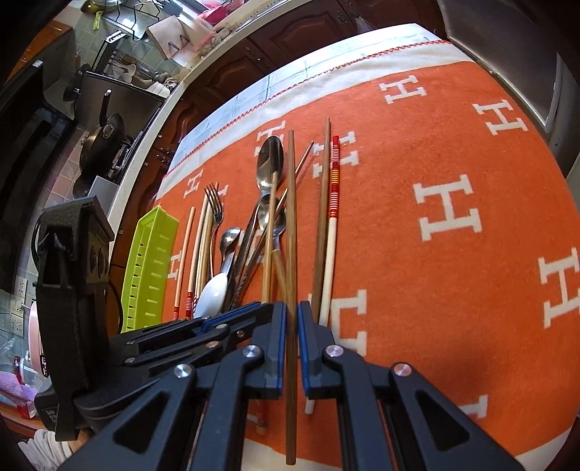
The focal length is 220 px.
Is distance camera to the orange cloth located at [453, 163] smaller than 9 cm?
no
What's the camera's distance to the surface at [276, 213]? (Unit: centimetres) Just the number.
19.6
I want to know how far the surface at [410, 145] is from the camera. (Unit: centimetres) Just the number.
14.9
